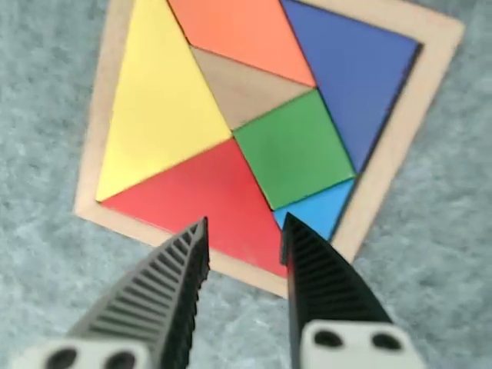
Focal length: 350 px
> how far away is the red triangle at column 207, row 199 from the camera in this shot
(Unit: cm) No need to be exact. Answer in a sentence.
The depth is 15 centimetres.
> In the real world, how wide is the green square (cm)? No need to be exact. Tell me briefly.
Roughly 4 centimetres.
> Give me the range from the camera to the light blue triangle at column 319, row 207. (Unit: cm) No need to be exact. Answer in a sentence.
I'd estimate 15 centimetres.
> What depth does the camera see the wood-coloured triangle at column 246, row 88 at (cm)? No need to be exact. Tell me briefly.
Roughly 14 centimetres from the viewpoint.
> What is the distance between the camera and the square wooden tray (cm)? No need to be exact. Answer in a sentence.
Its depth is about 13 centimetres.
